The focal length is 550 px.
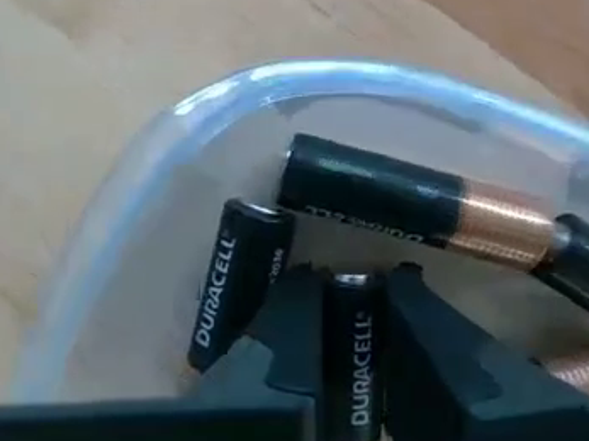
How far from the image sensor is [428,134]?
10.3 cm

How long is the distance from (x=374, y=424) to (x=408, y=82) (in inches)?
2.47

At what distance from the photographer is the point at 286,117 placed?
10.3cm

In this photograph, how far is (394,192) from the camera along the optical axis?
0.095 m

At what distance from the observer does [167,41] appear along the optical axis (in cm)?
10.0

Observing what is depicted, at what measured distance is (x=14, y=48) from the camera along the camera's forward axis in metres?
0.101

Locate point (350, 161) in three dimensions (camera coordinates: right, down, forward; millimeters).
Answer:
(10, -10, 95)

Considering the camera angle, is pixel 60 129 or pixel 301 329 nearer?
pixel 301 329

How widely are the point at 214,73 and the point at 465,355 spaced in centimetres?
6.6

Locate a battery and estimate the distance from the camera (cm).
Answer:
[352,362], 9.6 cm

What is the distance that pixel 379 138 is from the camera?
10.4 centimetres

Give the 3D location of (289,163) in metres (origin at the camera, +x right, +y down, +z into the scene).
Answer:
(-0.001, -0.010, 0.095)

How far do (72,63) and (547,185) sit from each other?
0.306 feet

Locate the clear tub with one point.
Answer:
(131,214)

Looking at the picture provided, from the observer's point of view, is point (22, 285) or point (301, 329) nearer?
point (301, 329)

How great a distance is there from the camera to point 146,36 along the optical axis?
0.100 metres

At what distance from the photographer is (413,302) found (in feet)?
0.286

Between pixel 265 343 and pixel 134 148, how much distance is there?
0.051m
